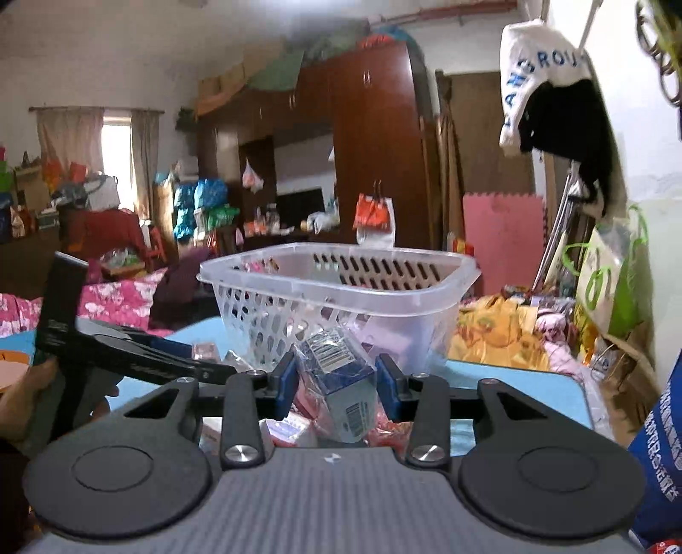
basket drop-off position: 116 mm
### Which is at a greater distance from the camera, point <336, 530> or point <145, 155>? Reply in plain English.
Point <145, 155>, by depth.

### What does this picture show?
A black gripper holds a small wrapped pack in front of a white plastic basket on a table in a cluttered room, with another handheld device at the left.

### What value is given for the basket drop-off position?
116 mm

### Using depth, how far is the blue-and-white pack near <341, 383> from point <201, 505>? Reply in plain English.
About 0.08 metres apart.

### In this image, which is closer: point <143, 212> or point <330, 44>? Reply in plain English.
Point <330, 44> sits closer.

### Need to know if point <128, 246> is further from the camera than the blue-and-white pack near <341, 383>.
Yes

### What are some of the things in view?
Basket, table, wardrobe, curtains, bags, gripper, wrapped pack

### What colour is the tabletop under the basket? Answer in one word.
Blue

